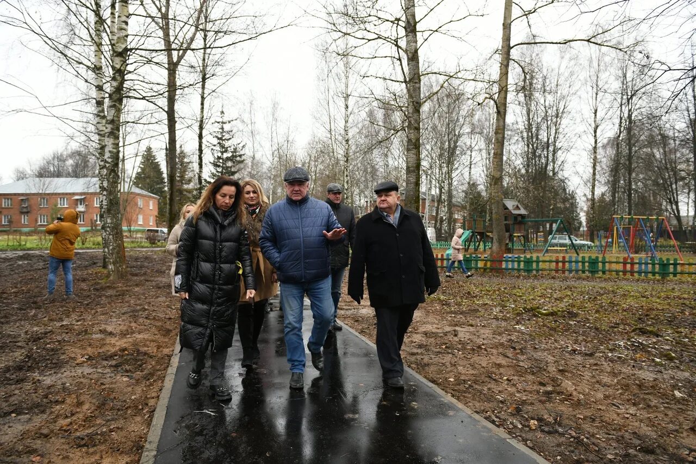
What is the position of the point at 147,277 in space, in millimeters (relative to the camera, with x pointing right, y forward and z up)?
(-5855, 12953, -1319)

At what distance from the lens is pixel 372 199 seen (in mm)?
46094

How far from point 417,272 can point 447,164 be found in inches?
1314

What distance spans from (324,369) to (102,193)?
993 cm

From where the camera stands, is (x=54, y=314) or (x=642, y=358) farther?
(x=54, y=314)

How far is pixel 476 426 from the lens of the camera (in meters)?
3.39

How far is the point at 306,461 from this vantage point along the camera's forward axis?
9.30ft

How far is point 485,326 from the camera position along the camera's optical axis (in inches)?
279

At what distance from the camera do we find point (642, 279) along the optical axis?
1394 centimetres

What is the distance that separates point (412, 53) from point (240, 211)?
8.27 m

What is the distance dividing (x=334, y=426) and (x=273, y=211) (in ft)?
6.57

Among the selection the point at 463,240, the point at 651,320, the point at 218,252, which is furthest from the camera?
the point at 463,240

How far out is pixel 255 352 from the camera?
16.5ft

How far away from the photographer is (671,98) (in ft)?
21.2

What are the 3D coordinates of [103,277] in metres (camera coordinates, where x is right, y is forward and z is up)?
(-6.83, 12.36, -1.26)

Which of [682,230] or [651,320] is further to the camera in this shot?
[682,230]

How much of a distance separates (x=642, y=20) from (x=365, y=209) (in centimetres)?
4162

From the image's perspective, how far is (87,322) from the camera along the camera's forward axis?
698 centimetres

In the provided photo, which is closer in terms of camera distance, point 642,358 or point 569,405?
point 569,405

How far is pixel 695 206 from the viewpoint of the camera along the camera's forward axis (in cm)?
4044

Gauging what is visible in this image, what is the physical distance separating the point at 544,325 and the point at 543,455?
4488mm

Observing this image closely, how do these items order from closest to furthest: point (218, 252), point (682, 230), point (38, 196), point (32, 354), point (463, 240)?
point (218, 252) < point (32, 354) < point (463, 240) < point (682, 230) < point (38, 196)

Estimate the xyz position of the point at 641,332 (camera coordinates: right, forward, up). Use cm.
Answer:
(439, 664, -150)
